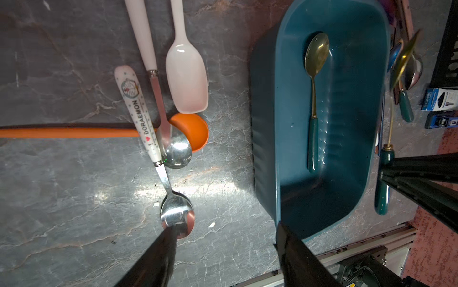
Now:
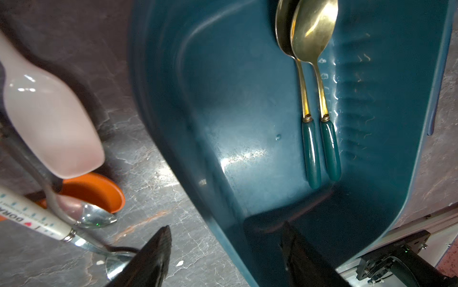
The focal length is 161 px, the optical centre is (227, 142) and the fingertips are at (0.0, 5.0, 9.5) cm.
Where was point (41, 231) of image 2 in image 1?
[151, 148]
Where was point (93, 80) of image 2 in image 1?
[209, 60]
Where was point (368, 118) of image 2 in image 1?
[343, 129]
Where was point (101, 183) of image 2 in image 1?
[198, 124]
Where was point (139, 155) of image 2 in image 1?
[216, 116]
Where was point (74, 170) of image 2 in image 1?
[187, 108]
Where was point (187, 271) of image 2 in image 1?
[215, 235]
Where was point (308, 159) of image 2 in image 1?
[310, 146]
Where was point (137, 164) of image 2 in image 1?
[212, 123]
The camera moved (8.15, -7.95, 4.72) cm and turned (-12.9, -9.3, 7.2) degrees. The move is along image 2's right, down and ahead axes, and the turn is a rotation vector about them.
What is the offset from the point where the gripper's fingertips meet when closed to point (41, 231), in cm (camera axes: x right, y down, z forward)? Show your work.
Same point in image 1: (151, 148)
Lens distortion: small
Without the rotation = (151, 148) rotated by (12.9, 9.3, -7.2) degrees = (179, 120)
Parallax in x = 179 - 41 = 138 px
Pixels from centre = 179 - 227 = -48 px
Depth = (focal length × move right - pixels from centre × move ahead) / parallax = (161 × 8.15 - (-48) × 4.72) / 138 = (1312.15 - (-226.56)) / 138 = 1538.71 / 138 = 11.2 cm
Right of the camera ≈ -13.0 cm
Down from the camera ≈ 5.8 cm
From the fingertips = (right, down, depth) - fingertips = (-13.0, 5.8, 11.2) - (0.0, 5.0, 9.5) = (-13.0, 0.8, 1.7) cm
Would closing now pinch that exact spot? no
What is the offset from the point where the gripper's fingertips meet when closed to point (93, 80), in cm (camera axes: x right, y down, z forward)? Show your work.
Same point in image 1: (209, 60)
Lens distortion: small
Without the rotation = (209, 60) rotated by (12.9, 9.3, -7.2) degrees = (220, 11)
Parallax in x = 220 - 93 = 127 px
Pixels from centre = 220 - 227 = -7 px
Depth = (focal length × move right - pixels from centre × move ahead) / parallax = (161 × 8.15 - (-7) × 4.72) / 127 = (1312.15 - (-33.04)) / 127 = 1345.19 / 127 = 10.6 cm
Right of the camera ≈ -8.8 cm
Down from the camera ≈ -3.8 cm
From the fingertips = (right, down, depth) - fingertips = (-8.8, -3.8, 10.6) - (0.0, 5.0, 9.5) = (-8.8, -8.8, 1.1) cm
Would closing now pinch that exact spot? no
